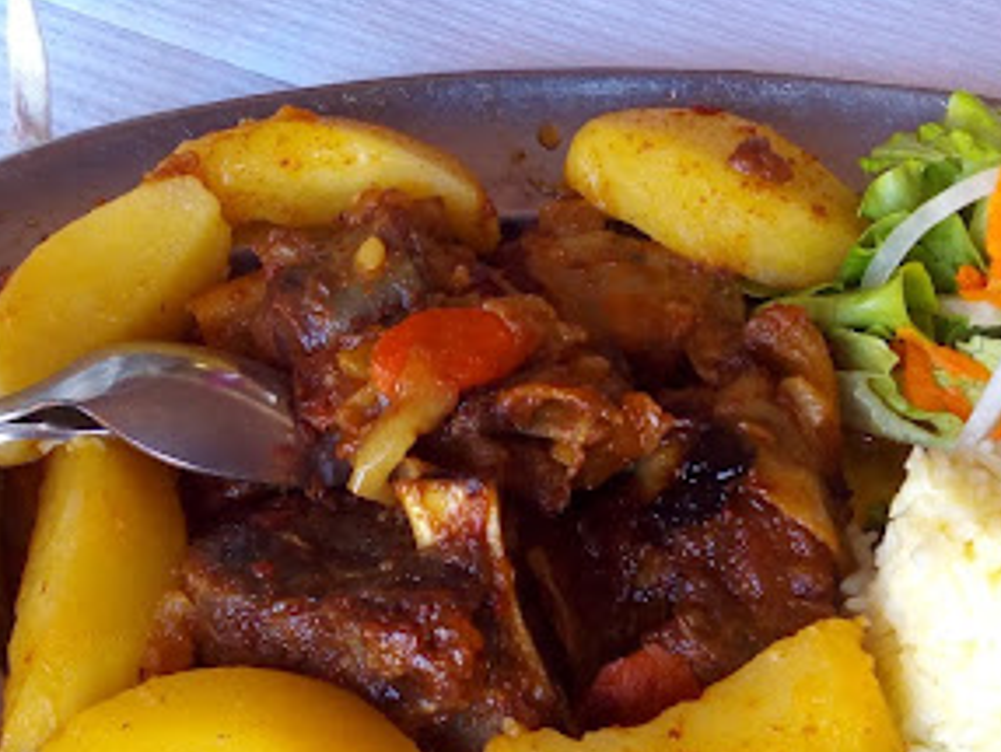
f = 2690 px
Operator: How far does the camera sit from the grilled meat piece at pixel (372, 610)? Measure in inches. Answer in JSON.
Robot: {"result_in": 18.9}
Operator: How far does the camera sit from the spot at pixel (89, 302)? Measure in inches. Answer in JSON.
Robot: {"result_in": 20.9}
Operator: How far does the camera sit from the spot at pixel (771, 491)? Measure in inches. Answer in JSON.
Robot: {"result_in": 20.0}
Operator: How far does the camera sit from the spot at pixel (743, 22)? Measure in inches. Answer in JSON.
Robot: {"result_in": 26.7}
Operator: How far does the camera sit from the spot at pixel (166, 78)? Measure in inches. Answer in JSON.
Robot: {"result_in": 25.9}
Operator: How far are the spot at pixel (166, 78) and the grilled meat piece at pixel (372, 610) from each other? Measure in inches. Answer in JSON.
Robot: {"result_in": 8.5}
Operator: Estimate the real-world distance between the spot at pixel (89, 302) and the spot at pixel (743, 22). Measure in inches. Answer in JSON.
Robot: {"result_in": 8.8}
